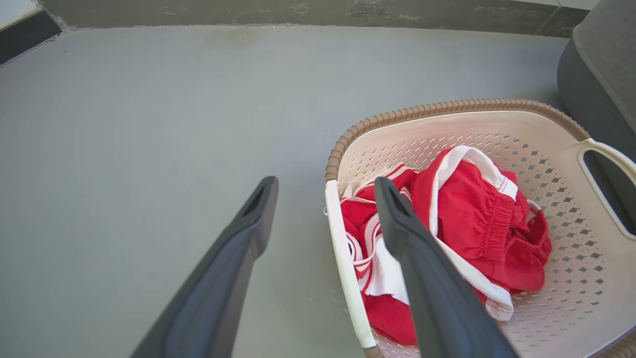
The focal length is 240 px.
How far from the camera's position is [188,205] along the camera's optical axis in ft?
1.091

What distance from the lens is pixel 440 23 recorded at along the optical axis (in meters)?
0.511

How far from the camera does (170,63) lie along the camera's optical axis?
437mm

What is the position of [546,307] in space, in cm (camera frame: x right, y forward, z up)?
(23.3, 23.1, -14.0)

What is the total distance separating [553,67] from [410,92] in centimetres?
37.1

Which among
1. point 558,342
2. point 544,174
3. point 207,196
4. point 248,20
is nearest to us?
point 558,342

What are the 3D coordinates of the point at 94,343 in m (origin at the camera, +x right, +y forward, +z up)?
(-0.255, 0.256, -0.199)

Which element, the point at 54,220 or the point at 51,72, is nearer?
the point at 54,220

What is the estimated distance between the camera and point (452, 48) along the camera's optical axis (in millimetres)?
516

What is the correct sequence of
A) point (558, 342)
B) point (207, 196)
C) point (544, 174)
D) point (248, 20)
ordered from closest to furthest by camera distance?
point (558, 342)
point (544, 174)
point (207, 196)
point (248, 20)

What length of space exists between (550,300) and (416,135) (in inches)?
8.66

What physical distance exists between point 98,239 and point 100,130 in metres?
0.176

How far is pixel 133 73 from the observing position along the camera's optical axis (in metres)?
0.421

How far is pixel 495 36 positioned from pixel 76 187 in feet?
2.822

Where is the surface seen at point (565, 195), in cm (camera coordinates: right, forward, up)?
(26.1, 24.3, -2.6)

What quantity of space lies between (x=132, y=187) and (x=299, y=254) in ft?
0.838

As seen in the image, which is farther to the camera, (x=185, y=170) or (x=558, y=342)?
(x=185, y=170)

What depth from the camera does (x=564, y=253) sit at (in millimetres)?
243

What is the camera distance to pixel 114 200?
32.7 cm

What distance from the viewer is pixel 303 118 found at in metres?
0.408

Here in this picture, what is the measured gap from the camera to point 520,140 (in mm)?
265

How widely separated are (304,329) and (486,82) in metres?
0.547
